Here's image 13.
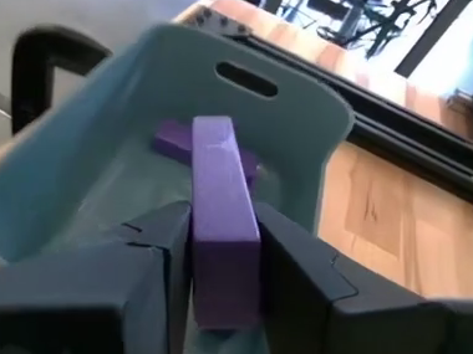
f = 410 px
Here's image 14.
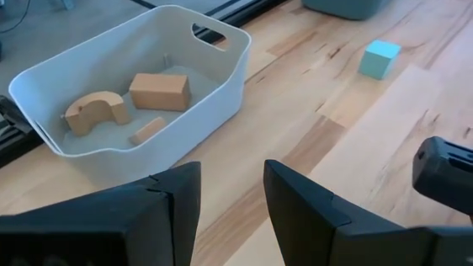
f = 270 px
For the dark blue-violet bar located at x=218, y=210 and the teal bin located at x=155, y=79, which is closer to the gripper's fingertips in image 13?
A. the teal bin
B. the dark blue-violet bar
B

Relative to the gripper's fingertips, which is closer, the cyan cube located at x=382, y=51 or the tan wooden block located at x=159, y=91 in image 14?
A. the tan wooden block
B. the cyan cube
A

